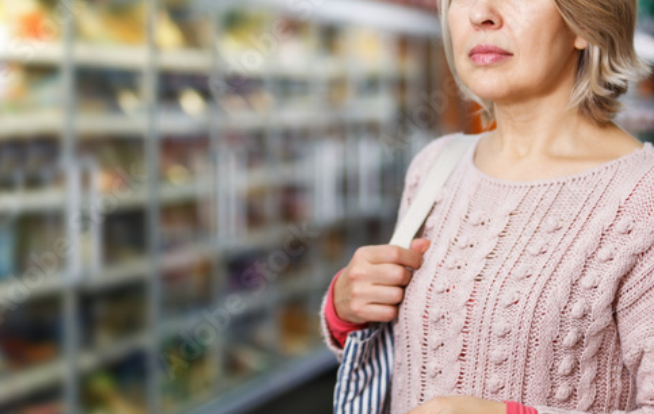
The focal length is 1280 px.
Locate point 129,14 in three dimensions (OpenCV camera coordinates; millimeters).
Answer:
(-721, -703, 4754)

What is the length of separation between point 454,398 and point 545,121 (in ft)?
1.14

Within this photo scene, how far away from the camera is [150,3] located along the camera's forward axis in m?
4.71

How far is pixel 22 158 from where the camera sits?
163 inches

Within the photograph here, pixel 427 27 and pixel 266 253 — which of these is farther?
pixel 427 27

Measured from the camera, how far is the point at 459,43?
141 cm

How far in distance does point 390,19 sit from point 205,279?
297 centimetres

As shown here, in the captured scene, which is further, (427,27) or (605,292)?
(427,27)

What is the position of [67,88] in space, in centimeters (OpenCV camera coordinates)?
(-86, -39, 430)

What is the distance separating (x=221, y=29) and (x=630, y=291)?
166 inches

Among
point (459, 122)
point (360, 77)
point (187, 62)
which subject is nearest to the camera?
point (187, 62)

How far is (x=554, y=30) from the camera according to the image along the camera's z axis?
1.35 metres

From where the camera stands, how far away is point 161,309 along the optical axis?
491 cm

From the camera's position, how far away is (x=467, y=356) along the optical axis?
1.35 metres

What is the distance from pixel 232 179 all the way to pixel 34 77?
1.38m

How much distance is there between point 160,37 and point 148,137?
0.44 m

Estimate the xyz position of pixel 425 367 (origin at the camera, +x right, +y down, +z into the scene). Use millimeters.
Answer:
(108, 176, 1397)

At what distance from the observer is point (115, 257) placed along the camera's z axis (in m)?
4.67

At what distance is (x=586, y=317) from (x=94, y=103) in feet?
11.6

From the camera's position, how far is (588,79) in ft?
4.51

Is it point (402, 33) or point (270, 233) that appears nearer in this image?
point (270, 233)

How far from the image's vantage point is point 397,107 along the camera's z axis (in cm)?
826

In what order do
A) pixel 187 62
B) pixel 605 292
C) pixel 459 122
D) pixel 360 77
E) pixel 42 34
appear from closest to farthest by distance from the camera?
1. pixel 605 292
2. pixel 42 34
3. pixel 187 62
4. pixel 360 77
5. pixel 459 122
